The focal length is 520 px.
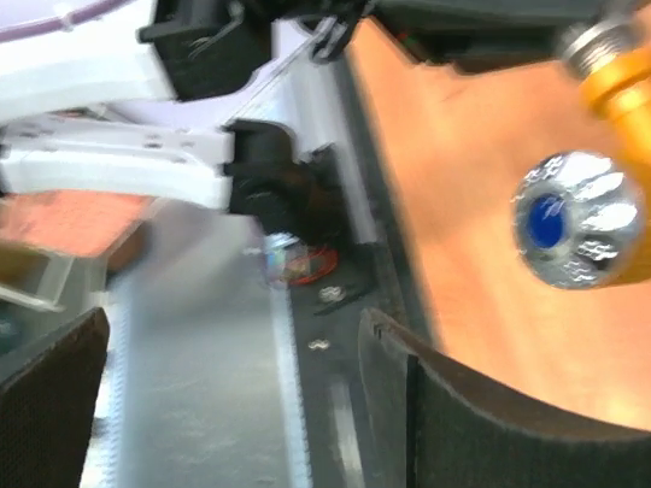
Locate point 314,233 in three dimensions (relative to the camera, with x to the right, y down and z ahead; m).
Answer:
(-0.013, -0.011, 0.518)

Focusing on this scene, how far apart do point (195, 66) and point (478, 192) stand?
0.253 metres

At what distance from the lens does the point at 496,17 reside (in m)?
0.208

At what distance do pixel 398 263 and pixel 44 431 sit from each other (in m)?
0.405

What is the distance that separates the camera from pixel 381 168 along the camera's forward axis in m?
0.538

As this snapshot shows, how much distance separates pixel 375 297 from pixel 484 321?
0.106 m

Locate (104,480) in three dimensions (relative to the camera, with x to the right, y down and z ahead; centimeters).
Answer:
(-30.9, 33.1, 68.2)

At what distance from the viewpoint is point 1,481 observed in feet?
0.258

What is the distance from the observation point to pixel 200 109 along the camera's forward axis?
755mm

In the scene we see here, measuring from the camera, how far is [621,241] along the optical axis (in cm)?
16.6

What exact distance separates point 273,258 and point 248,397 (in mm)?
156

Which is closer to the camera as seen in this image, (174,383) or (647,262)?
(647,262)

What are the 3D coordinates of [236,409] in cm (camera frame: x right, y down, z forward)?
(-9.7, 17.9, 55.3)

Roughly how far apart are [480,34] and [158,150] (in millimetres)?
277

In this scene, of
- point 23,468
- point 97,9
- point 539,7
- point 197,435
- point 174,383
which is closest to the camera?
point 23,468

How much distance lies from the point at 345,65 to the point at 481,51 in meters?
0.420

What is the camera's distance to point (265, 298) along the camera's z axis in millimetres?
582

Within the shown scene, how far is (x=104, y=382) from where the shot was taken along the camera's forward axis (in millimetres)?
781

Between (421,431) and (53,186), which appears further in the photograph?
(53,186)

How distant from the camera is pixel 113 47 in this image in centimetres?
31.4

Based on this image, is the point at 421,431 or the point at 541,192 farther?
the point at 541,192

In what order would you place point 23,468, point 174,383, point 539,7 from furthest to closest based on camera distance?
1. point 174,383
2. point 539,7
3. point 23,468

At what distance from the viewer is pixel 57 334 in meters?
0.110
